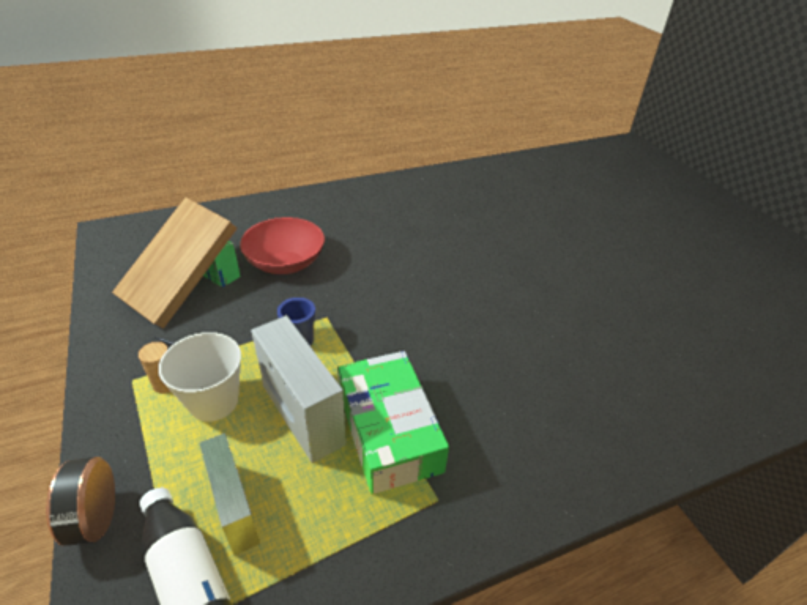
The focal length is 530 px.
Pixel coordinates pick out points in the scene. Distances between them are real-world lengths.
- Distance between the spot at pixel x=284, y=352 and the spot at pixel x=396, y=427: 16 cm
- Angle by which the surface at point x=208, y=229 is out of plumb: 59 degrees
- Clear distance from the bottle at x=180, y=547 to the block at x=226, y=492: 2 cm
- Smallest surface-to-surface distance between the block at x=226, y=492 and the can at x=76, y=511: 10 cm
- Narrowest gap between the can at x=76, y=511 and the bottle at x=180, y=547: 4 cm
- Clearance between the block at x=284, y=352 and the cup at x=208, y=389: 2 cm
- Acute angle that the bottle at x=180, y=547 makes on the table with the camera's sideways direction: 55 degrees
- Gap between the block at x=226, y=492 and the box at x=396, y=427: 13 cm
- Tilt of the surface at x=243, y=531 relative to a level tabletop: 90 degrees
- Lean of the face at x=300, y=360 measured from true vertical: 90 degrees
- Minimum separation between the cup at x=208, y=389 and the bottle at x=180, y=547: 10 cm
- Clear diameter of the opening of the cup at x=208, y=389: 9 cm
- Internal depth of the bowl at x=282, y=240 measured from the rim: 5 cm
